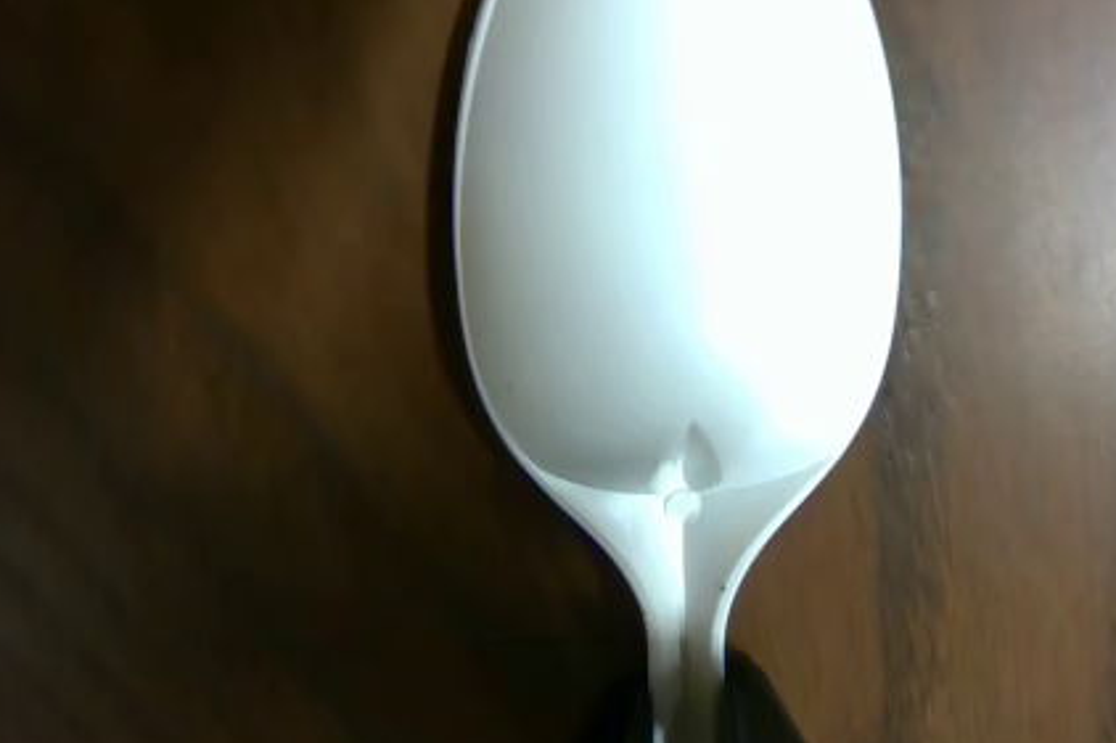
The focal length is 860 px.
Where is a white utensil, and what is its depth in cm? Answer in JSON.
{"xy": [680, 162], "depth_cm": 6.6}
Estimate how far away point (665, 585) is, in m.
0.08
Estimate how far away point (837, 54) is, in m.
0.06
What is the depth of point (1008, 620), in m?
0.09
